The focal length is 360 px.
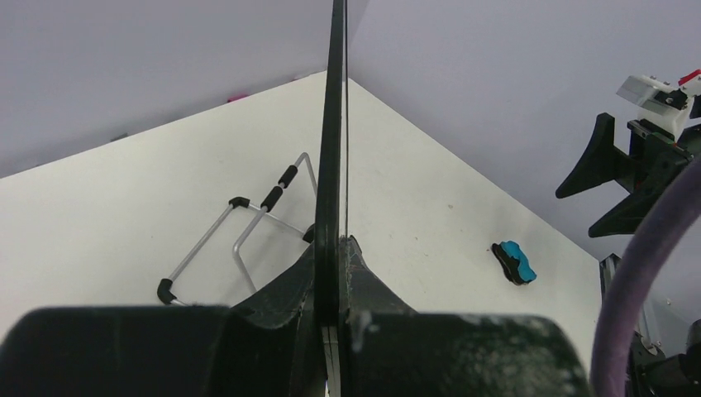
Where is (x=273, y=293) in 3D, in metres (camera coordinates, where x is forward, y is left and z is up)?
(0.088, 0.018, -0.022)

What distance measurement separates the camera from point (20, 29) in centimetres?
29.5

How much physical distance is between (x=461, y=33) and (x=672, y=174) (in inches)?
18.55

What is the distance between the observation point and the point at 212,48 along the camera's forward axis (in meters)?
0.485

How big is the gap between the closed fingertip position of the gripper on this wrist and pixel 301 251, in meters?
0.292

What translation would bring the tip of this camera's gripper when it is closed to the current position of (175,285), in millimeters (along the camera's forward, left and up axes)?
(195, 162, -63)

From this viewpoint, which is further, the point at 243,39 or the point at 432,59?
the point at 432,59

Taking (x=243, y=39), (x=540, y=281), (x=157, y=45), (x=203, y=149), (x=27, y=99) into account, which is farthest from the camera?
(x=540, y=281)

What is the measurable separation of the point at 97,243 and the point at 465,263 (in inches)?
18.65

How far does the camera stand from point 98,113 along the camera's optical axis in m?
0.407

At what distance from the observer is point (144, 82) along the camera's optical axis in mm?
430

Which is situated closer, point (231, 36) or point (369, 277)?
point (369, 277)

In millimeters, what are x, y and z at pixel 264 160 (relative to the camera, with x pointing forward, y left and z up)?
(514, 121, 62)

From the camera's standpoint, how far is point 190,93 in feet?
1.667

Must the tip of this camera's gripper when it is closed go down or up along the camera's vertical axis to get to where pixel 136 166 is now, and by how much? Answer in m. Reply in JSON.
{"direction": "up", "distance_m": 0.060}

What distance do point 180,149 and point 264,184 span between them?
0.380 feet

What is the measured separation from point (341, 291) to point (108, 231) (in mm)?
354

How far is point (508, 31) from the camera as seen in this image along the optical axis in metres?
0.662

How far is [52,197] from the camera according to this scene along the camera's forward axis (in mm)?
353

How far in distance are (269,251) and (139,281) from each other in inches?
5.26

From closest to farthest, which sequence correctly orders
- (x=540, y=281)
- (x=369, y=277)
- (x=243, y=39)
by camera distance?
(x=369, y=277)
(x=243, y=39)
(x=540, y=281)

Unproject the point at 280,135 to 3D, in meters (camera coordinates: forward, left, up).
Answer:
(0.569, 0.108, 0.108)

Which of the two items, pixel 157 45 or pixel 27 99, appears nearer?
pixel 27 99

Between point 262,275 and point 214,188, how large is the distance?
5.19 inches

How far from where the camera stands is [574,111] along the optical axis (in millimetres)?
668

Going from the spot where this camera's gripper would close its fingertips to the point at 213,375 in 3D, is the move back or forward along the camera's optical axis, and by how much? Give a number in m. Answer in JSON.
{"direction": "back", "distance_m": 0.115}

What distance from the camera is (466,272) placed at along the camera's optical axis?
536 mm
